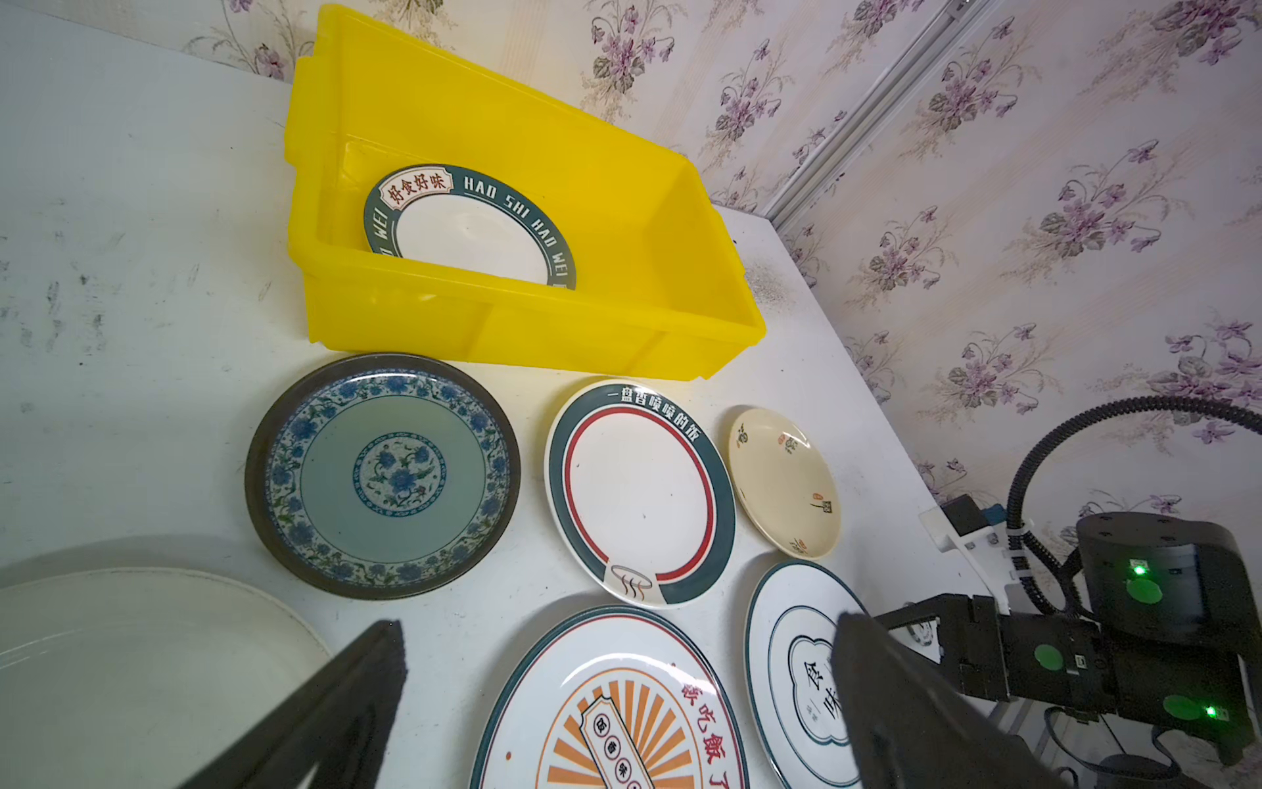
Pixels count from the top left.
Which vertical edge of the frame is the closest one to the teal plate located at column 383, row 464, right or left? left
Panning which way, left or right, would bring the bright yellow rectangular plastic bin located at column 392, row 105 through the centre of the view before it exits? left
